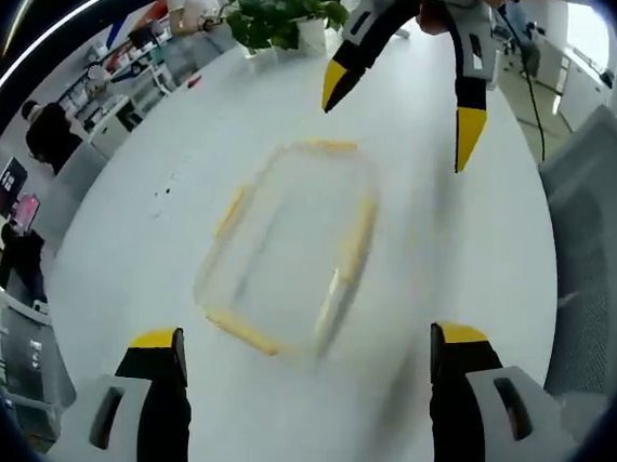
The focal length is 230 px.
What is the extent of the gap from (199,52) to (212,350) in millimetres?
1633

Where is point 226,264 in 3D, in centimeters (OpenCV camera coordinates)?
(-9.4, 3.9, 25.2)

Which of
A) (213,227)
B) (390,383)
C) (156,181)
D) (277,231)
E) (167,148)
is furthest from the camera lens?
(167,148)

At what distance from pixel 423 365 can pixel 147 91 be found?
10.213ft

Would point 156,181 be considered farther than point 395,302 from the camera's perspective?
Yes

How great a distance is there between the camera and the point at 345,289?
0.681 feet

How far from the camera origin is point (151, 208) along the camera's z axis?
349 mm

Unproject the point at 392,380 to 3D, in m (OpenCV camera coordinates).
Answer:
(0.071, 0.128, 0.157)

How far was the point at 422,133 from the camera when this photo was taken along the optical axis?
27.9 centimetres

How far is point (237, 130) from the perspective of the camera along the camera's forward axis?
38.9cm

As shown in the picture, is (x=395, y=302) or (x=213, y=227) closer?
(x=395, y=302)

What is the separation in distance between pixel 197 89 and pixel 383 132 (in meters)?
0.714

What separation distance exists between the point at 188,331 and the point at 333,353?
0.539 ft

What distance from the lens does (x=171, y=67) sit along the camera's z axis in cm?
159.7

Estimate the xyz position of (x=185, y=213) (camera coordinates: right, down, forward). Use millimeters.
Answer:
(-186, -25, 312)

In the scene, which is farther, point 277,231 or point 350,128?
point 350,128

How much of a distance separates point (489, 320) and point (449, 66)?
0.561 meters

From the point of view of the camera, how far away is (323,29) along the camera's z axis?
1.513 ft

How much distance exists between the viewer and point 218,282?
0.795ft

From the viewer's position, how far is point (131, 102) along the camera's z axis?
5.598ft

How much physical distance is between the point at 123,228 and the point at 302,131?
39.1 cm

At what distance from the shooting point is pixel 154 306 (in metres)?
0.247

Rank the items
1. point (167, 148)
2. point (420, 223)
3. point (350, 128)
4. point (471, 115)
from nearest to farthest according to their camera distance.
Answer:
point (471, 115), point (420, 223), point (350, 128), point (167, 148)
